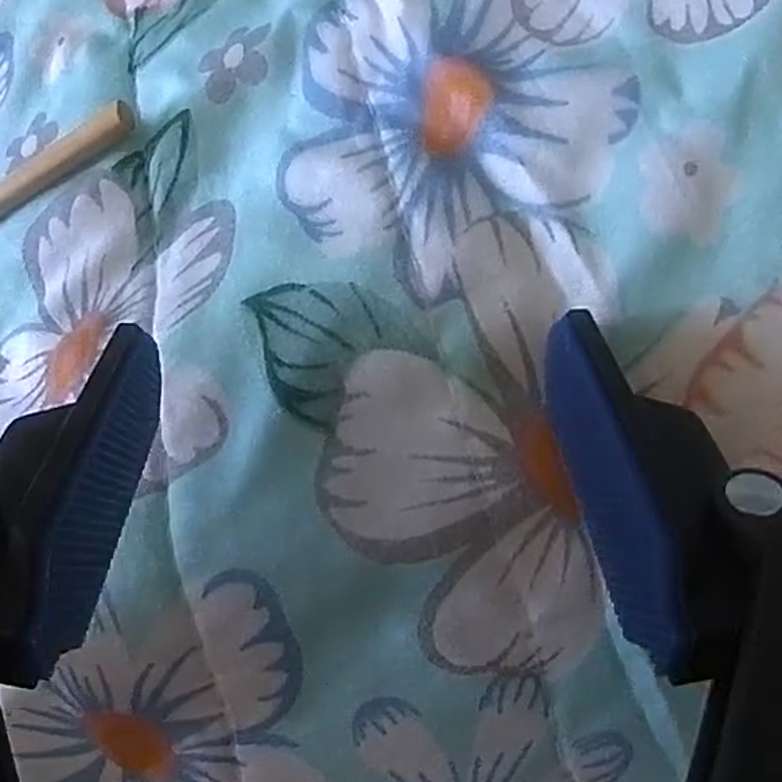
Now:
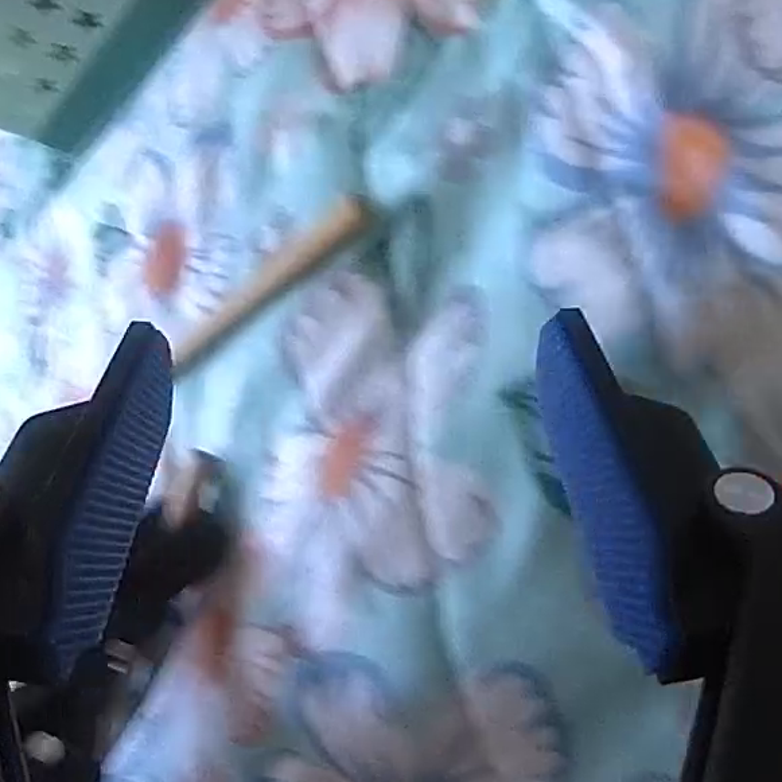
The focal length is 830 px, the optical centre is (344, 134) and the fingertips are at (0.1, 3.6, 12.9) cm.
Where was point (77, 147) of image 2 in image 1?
out of view
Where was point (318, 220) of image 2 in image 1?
[79, 129]
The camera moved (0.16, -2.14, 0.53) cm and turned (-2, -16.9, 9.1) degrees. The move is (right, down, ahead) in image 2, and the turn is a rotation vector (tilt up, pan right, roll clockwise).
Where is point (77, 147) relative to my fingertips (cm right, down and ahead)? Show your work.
Same point in image 1: out of view, so can't triangulate
Depth by eye ≈ 31.5 cm
Right of the camera ≈ -10.5 cm
Down from the camera ≈ 0.5 cm
Offset = (right, down, depth) − fingertips = (-10.5, 0.5, 31.5) − (0.1, 3.6, 12.9) = (-10.6, -3.1, 18.6) cm
Between the fingers? no
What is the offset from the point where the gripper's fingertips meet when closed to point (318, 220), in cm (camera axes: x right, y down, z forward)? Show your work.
Same point in image 1: (79, 129)
Lens distortion: small
Corrected for the turn = (79, 129) rotated by (2, 16.9, -9.1) degrees = (331, 122)
Disparity in y = 122 − 220 = -98 px
Pixels from centre = 122 − 134 = -12 px
Depth = (focal length × move down − pixels from centre × move ahead) ÷ disparity = (830 × (-2.14) − (-12) × 0.53) ÷ (-98) = (-1776.2 − (-6.36)) ÷ (-98) = -1769.84 ÷ (-98) = 18.1 cm
Right of the camera = (x − centre x) × depth ÷ focal length = (318 − 344) × 18.1 ÷ 830 = -0.6 cm
Down from the camera = (y − centre y) × depth ÷ focal length = (220 − 134) × 18.1 ÷ 830 = 1.9 cm
Offset = (right, down, depth) − fingertips = (-0.6, 1.9, 18.1) − (0.1, 3.6, 12.9) = (-0.7, -1.7, 5.2) cm
Between the fingers? no
